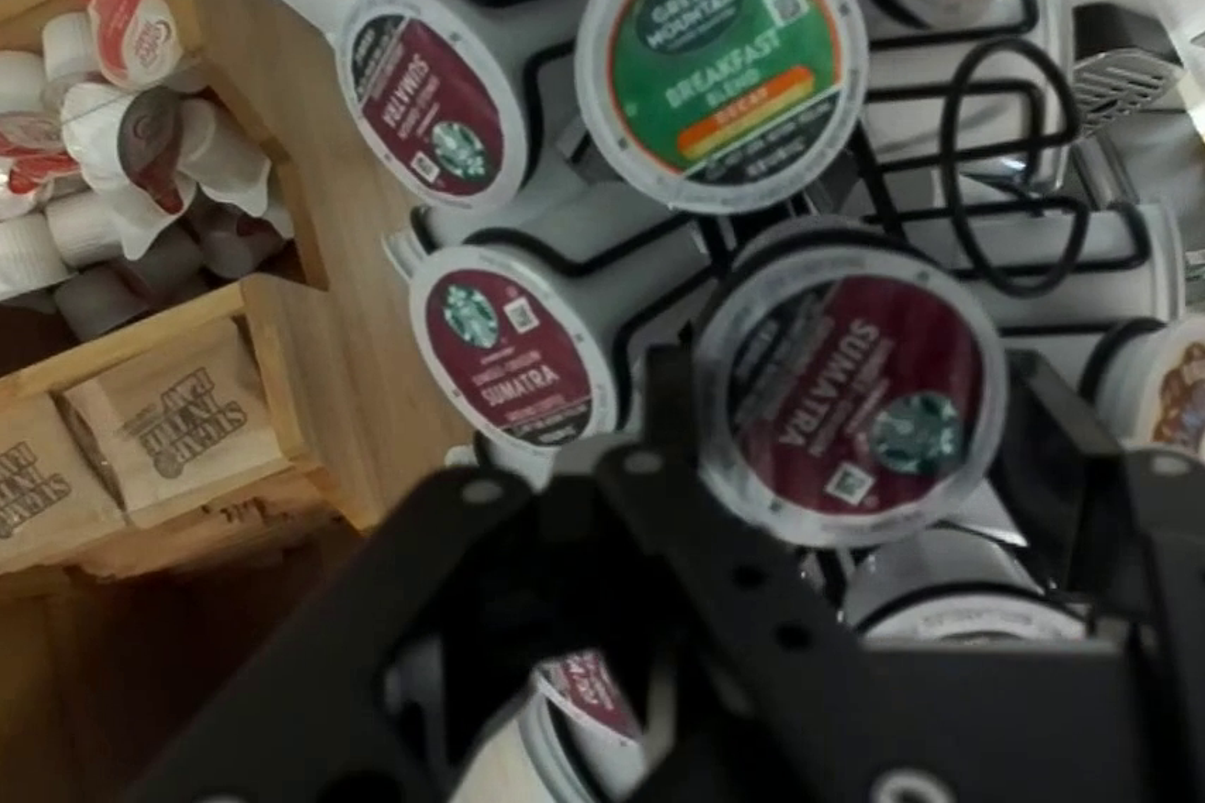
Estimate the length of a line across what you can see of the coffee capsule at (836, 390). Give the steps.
True span: about 4.7 cm
Edges: (707, 318), (984, 473)
Span in the image = sqrt((984 - 707)^2 + (473 - 318)^2) = 317 px
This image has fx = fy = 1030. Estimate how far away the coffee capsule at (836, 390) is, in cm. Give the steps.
Distance = focal length * true span / span in the image = 1030 * 4.7 / 317 = 15.3 cm
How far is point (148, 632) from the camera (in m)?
0.43
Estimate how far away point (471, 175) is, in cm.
20.4
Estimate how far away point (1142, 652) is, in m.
0.09
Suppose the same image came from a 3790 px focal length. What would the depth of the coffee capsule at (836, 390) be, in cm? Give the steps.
Distance = focal length * true span / span in the image = 3790 * 4.7 / 317 = 56.2 cm
